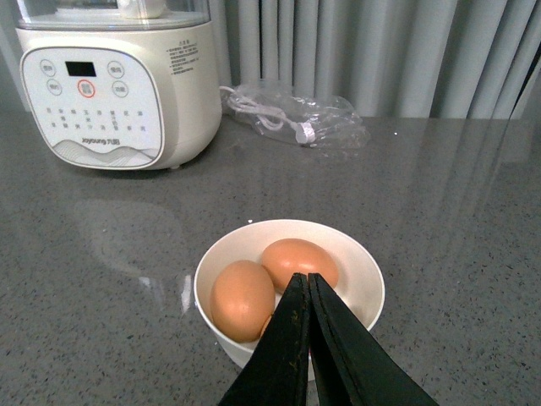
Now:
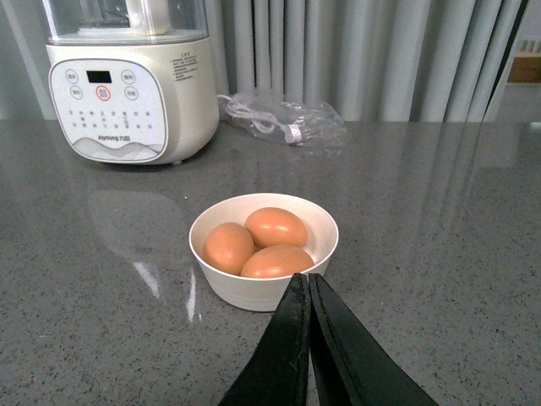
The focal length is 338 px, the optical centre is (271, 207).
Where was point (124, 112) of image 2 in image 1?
[112, 111]
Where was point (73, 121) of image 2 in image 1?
[51, 120]
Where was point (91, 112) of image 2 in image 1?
[73, 111]
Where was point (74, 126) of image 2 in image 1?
[54, 126]
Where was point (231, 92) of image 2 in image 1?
[234, 83]
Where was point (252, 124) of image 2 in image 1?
[258, 121]
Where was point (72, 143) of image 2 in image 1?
[52, 146]
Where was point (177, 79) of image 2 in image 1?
[174, 72]
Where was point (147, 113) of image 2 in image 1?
[139, 113]
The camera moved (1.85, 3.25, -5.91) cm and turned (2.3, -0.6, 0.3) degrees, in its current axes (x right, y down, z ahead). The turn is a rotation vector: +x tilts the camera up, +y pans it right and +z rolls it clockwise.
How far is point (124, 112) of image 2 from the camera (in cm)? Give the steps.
Same point in image 1: (112, 111)
Lens distortion: small
Corrected for the turn = (112, 111) rotated by (-2.3, 0.6, -0.3) degrees = (117, 127)
Parallax in y = 127 − 112 = 15 px
Pixels from centre = 127 − 207 = -80 px
Depth = (focal length × move down − pixels from centre × move ahead) ÷ parallax = (338 × 3.25 − (-80) × (-5.91)) ÷ 15 = (1098.5 − 472.8) ÷ 15 = 625.7 ÷ 15 = 41.7 cm
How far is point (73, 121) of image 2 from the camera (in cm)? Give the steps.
Same point in image 1: (51, 120)
Lens distortion: small
Corrected for the turn = (51, 120) rotated by (-2.3, 0.6, -0.3) degrees = (58, 136)
Parallax in x = 58 − 73 = -15 px
Pixels from centre = 58 − 271 = -213 px
Depth = (focal length × move right − pixels from centre × move ahead) ÷ parallax = (338 × 1.85 − (-213) × (-5.91)) ÷ (-15) = (625.3 − 1258.83) ÷ (-15) = -633.53 ÷ (-15) = 42.2 cm
